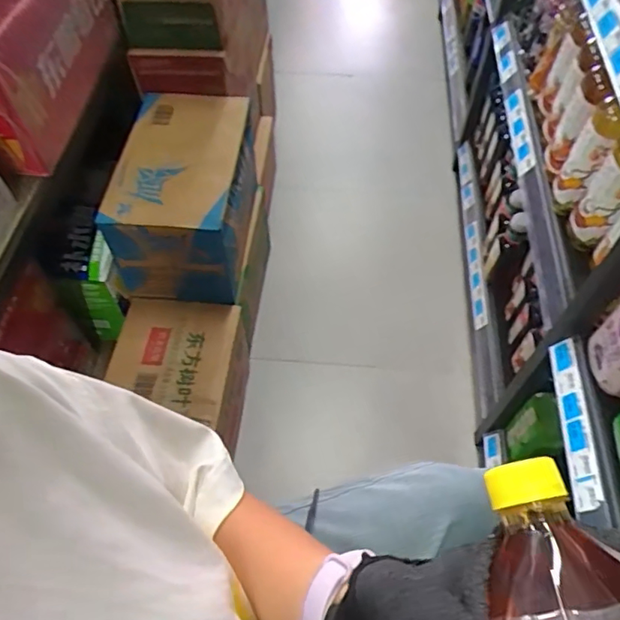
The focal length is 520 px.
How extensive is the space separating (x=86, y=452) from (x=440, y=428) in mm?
1123

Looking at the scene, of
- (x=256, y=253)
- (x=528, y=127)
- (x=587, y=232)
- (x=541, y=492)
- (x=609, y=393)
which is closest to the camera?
(x=541, y=492)

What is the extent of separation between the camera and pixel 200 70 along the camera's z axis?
1.006 metres

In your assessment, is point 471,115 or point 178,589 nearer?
point 178,589

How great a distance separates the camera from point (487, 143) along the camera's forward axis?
1381 mm

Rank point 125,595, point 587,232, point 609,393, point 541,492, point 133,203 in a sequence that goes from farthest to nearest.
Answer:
point 133,203 > point 587,232 > point 609,393 > point 125,595 > point 541,492

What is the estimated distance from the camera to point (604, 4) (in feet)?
2.322

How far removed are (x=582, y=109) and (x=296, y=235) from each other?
39.09 inches

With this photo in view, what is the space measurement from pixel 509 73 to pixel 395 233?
0.577 metres

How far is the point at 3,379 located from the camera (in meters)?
0.223

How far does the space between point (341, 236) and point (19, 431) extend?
4.906 ft

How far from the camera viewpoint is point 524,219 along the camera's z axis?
3.523ft

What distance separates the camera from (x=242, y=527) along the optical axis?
354mm

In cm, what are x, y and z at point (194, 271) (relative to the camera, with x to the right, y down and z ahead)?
(-21.7, -7.2, 97.9)

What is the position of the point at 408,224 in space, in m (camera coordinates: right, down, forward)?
(0.300, -0.259, 1.591)

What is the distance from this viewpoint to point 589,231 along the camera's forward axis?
801mm

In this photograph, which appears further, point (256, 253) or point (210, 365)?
point (256, 253)

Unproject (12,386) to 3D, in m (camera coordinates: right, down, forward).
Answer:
(-0.127, 0.033, 0.224)

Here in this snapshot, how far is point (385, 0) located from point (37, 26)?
5.921 ft

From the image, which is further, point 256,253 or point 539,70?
point 256,253

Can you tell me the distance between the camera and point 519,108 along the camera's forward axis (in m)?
1.045

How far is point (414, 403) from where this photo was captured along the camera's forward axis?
1.277m

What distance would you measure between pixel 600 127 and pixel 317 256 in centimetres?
100.3
